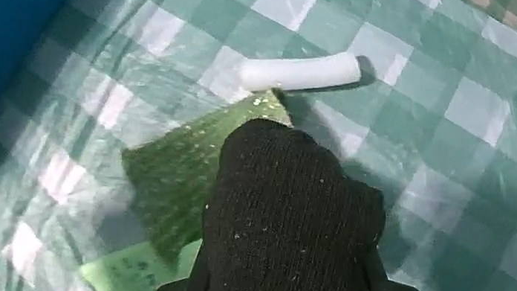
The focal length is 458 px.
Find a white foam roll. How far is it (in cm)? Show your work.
Position in the image: (302, 75)
Edges: (239, 77), (361, 68)
Size in pixels = sqrt((361 - 239)^2 + (77 - 68)^2) = 122 px
Actual size ≈ 7.1 cm
Distance from the camera = focal length * actual size / size in pixels = 458 * 7.1 / 122 = 26.7 cm
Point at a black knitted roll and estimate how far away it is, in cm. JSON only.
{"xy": [291, 237], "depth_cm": 9.5}
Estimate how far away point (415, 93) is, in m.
0.26
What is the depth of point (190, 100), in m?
0.28
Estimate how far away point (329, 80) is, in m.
0.26
